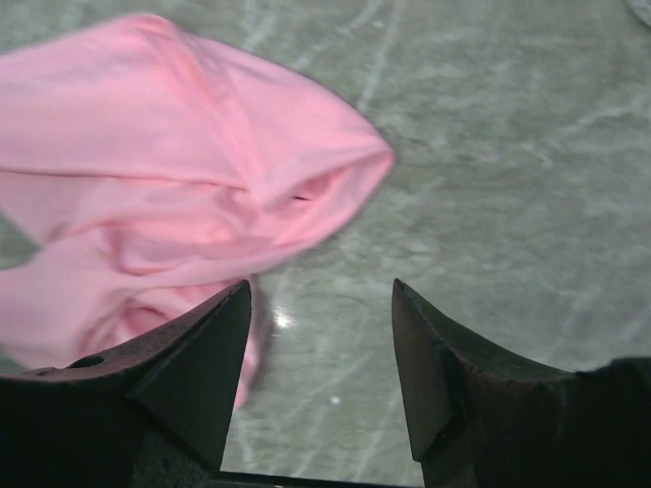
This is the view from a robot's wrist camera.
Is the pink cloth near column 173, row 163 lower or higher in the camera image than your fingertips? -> higher
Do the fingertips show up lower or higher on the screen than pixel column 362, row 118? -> lower
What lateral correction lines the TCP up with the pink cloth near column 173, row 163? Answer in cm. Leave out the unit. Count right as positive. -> -13.3
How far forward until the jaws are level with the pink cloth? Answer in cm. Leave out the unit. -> 18.7
